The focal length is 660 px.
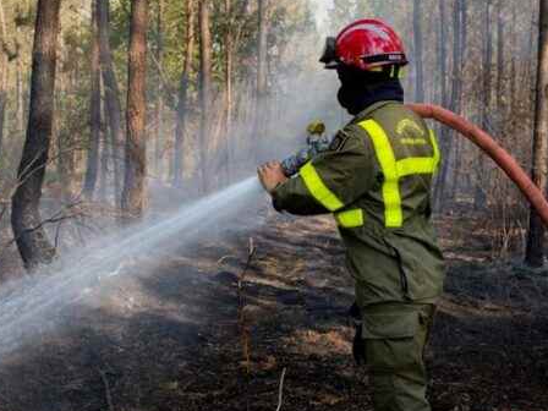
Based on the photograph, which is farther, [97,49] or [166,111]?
[166,111]

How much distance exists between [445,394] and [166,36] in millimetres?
20900

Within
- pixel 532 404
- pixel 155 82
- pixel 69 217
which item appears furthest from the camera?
pixel 155 82

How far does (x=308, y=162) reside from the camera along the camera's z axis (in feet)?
10.2

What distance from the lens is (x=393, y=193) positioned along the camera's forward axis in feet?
9.82

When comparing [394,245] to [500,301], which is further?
[500,301]

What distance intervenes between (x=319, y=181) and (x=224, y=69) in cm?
2118

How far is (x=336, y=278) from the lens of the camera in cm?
934

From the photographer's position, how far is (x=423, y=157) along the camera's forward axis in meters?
3.07

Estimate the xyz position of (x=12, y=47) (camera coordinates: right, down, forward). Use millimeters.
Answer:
(-11357, -6886, 28818)

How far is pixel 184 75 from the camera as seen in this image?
18.7 metres

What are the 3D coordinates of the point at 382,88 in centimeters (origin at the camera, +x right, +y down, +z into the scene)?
(52, -56, 317)

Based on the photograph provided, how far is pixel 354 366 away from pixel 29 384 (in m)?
2.58

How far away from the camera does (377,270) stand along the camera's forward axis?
2985 millimetres

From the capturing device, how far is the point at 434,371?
5.49 meters

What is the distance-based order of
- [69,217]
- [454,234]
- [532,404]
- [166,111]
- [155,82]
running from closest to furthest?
1. [532,404]
2. [69,217]
3. [454,234]
4. [155,82]
5. [166,111]

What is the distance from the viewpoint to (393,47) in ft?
10.3

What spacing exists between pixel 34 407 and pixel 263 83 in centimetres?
2391

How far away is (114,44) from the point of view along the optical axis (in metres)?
21.8

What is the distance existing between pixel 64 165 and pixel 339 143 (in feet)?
58.1

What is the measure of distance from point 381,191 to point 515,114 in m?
10.3

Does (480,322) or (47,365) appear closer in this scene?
(47,365)

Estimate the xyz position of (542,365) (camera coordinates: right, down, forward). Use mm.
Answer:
(2324, 1382, 5666)
